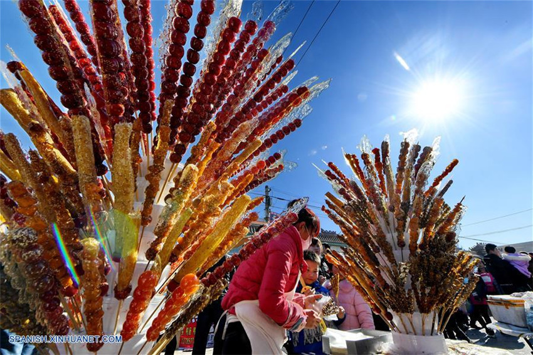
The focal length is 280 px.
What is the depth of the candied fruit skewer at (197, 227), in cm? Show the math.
Edges: (225, 181), (173, 263)
True size: about 28.3 cm
Size in the image = sqrt((225 - 173)^2 + (263 - 181)^2) = 97 px
Distance = focal length * true size / size in the image = 280 * 28.3 / 97 = 81.7 cm
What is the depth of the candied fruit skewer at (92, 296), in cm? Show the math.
Edges: (89, 237), (94, 354)
True size: about 27.0 cm
Size in the image = sqrt((94 - 89)^2 + (354 - 237)^2) = 117 px
Distance = focal length * true size / size in the image = 280 * 27.0 / 117 = 64.6 cm
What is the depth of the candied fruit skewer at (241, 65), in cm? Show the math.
Edges: (266, 20), (217, 129)
True size: about 44.9 cm
Size in the image = sqrt((266 - 217)^2 + (129 - 20)^2) = 120 px
Distance = focal length * true size / size in the image = 280 * 44.9 / 120 = 104.8 cm
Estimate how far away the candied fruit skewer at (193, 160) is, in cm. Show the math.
Edges: (212, 121), (165, 200)
True size: about 30.8 cm
Size in the image = sqrt((212 - 165)^2 + (200 - 121)^2) = 92 px
Distance = focal length * true size / size in the image = 280 * 30.8 / 92 = 93.7 cm
